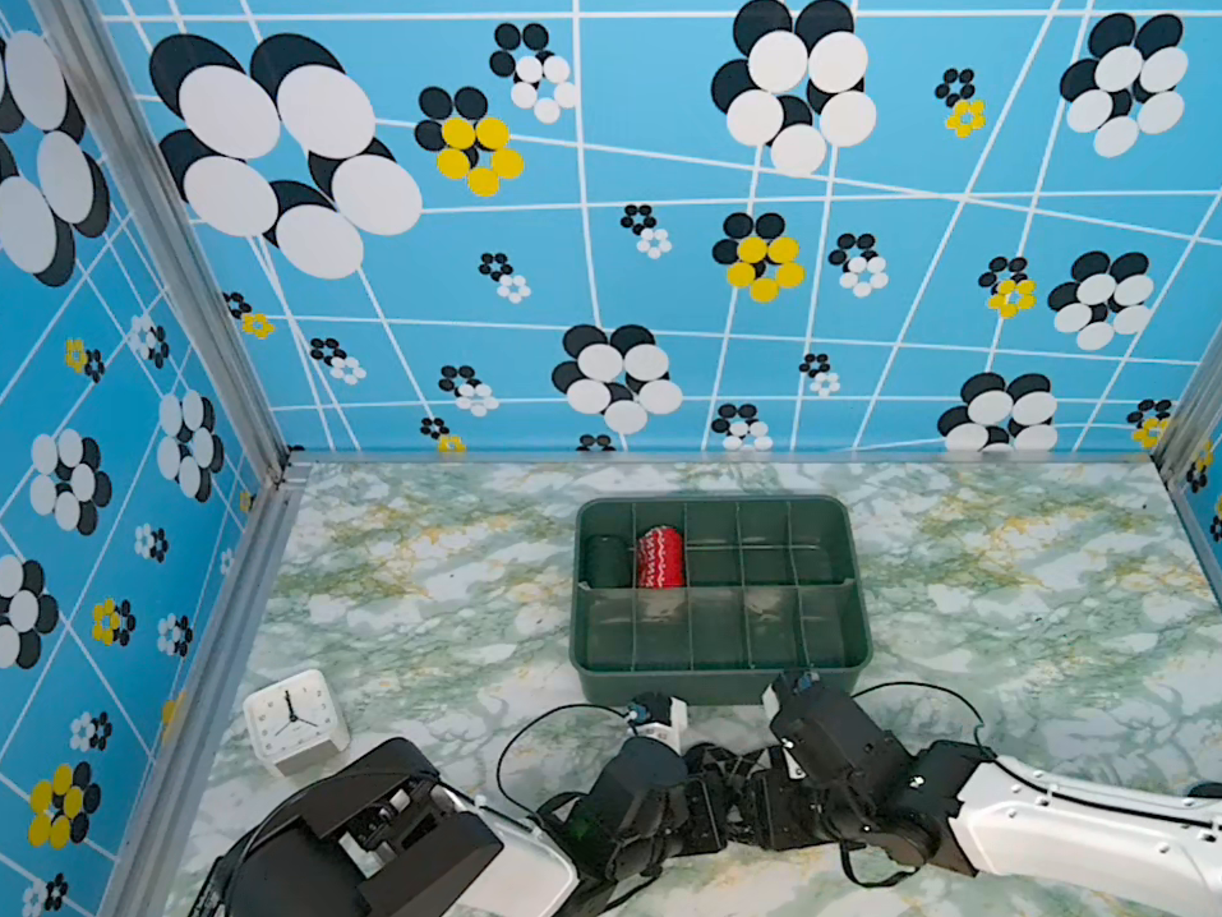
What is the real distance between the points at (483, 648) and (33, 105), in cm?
64.1
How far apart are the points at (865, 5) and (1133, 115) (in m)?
0.295
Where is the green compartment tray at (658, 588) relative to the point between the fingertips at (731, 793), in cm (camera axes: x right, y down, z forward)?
-7.2, -19.7, 10.8
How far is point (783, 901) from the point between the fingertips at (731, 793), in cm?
11.0
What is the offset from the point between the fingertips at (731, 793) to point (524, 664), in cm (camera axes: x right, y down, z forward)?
-21.9, -11.2, 10.9
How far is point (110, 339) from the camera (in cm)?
93.0
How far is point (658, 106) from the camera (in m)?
0.924
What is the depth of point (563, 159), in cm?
96.2
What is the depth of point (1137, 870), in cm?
51.5
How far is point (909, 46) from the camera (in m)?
0.879
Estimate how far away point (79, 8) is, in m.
0.816
